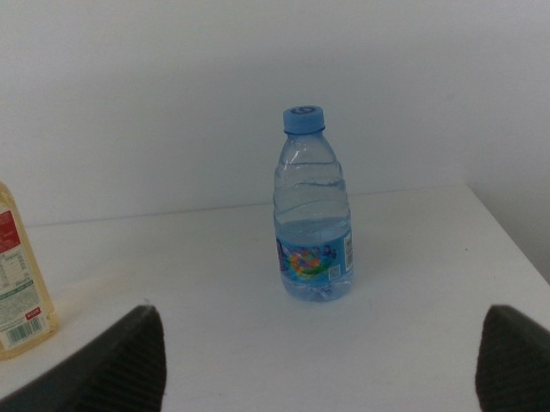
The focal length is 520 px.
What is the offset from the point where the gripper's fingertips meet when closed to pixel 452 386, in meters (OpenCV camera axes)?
(0.108, 0.090, 0.229)

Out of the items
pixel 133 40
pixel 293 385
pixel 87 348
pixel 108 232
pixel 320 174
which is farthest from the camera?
pixel 108 232

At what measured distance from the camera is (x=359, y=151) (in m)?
0.63

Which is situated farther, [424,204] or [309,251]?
[424,204]

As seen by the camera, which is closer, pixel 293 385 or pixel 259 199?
pixel 293 385

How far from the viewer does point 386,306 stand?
433 millimetres

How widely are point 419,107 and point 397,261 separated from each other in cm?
20.7

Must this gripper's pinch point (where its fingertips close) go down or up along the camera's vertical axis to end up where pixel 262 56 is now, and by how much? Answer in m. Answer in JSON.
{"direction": "up", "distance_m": 0.200}

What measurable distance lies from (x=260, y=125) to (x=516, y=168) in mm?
319

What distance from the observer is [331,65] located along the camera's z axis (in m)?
0.59

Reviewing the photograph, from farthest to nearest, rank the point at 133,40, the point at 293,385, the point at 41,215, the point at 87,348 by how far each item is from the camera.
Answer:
the point at 41,215, the point at 133,40, the point at 293,385, the point at 87,348

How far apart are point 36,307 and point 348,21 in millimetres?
416

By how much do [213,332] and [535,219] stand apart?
1.506 ft

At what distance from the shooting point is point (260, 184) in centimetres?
66.1

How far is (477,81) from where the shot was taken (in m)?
0.59

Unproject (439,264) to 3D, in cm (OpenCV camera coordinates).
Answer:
(15.5, 5.6, 48.4)

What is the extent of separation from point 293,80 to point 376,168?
0.15m

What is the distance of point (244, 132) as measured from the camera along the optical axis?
2.063 feet

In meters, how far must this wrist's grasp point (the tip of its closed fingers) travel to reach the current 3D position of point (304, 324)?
0.31

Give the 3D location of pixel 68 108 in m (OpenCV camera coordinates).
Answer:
(-0.243, -0.115, 0.623)

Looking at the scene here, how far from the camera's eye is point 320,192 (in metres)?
0.41

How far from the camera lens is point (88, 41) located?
584mm

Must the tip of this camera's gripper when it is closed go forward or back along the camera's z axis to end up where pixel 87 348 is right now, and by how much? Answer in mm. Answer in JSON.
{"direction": "back", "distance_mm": 23}

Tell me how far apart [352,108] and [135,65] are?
0.829 ft

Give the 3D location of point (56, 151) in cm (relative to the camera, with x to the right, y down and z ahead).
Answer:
(-26.8, -6.7, 65.0)

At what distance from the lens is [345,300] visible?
0.45m

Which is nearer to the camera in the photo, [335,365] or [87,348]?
[87,348]
